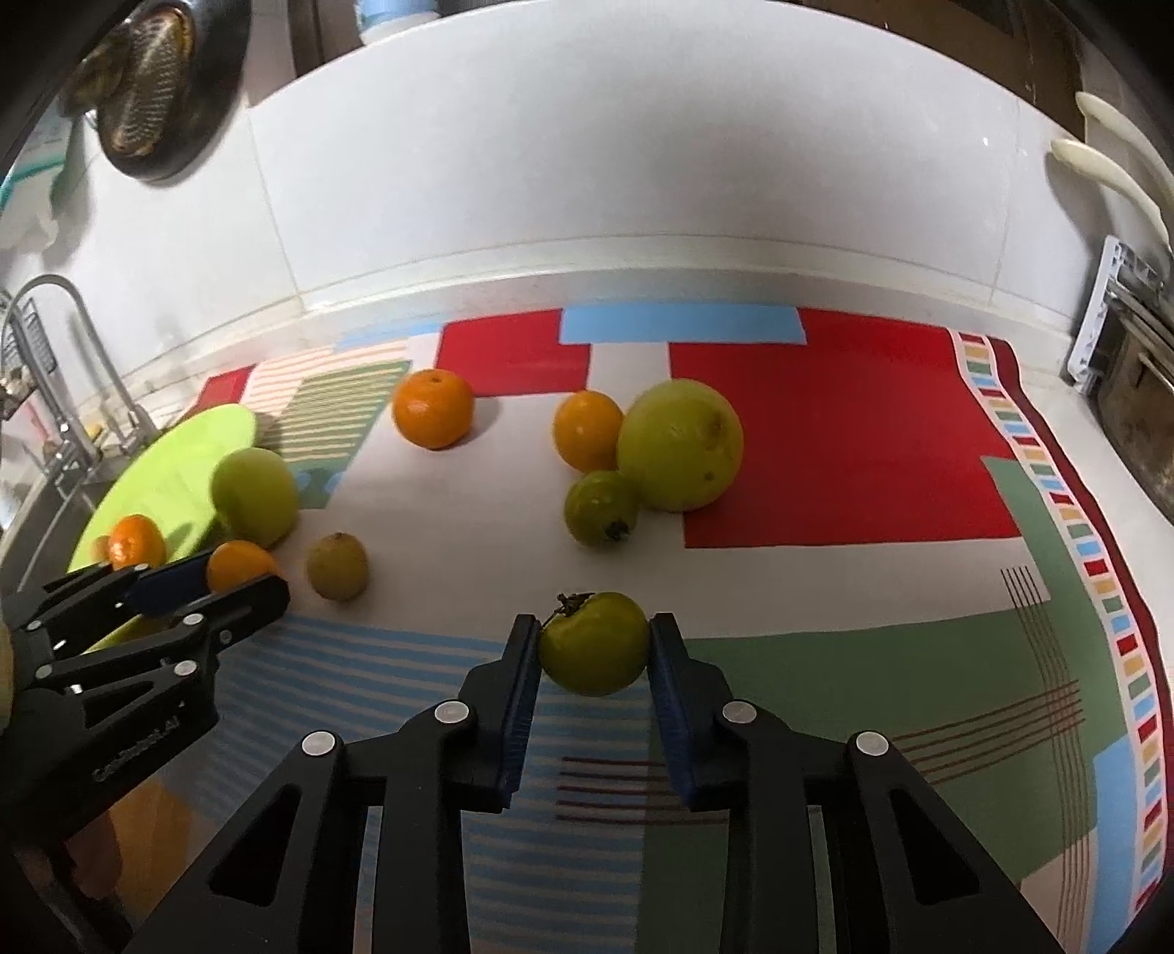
Looking at the green apple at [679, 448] and the small tan fruit at [336, 561], the one that is larger in real life is the green apple.
Taking the green tomato at [601, 508] as reference, the small tan fruit at [336, 561] appears on the left side in the photo.
The side of the image the green apple must move toward to reach the small tan fruit at [336, 561] is the left.
